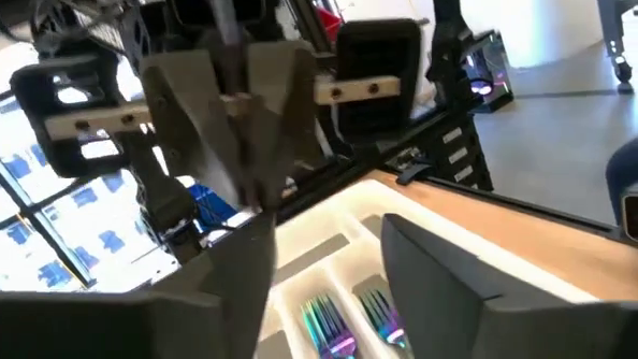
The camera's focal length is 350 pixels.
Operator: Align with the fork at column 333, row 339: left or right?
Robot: right
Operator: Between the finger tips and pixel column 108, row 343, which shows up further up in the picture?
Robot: the finger tips
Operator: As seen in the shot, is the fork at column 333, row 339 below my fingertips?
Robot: yes
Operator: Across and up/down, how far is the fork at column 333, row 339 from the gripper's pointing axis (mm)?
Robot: 22 to the right, 197 down
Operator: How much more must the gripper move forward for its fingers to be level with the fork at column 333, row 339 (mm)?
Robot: 146
